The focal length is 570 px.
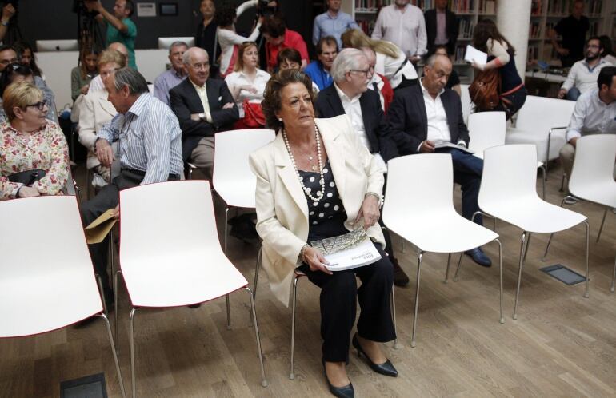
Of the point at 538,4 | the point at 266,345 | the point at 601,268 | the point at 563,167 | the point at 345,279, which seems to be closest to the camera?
the point at 345,279

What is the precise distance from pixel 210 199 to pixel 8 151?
1313 millimetres

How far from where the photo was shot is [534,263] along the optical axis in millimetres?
3910

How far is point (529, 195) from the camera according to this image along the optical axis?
3697 mm

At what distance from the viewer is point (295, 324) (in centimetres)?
316

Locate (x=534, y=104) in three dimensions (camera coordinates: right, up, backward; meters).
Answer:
(2.26, 0.94, -5.68)

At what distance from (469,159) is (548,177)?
88.4 inches

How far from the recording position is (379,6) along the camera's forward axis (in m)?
8.01

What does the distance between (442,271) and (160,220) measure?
196 cm

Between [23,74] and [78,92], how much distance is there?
113cm

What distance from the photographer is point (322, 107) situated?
12.6 ft

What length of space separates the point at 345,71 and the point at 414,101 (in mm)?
602

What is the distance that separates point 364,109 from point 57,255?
2.20 metres

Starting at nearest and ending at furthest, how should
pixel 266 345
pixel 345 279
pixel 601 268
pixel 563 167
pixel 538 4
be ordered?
pixel 345 279, pixel 266 345, pixel 601 268, pixel 563 167, pixel 538 4

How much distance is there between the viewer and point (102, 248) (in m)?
3.17

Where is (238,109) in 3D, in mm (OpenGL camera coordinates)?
(-550, 700, -4473)

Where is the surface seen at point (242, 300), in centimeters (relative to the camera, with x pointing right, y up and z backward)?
(-40, -61, -343)

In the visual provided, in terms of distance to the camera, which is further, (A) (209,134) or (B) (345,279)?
(A) (209,134)

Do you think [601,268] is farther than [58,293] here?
Yes

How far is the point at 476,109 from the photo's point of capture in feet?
18.3

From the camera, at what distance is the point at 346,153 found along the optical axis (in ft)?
9.04

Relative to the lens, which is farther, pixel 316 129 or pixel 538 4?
pixel 538 4

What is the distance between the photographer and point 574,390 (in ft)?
8.45
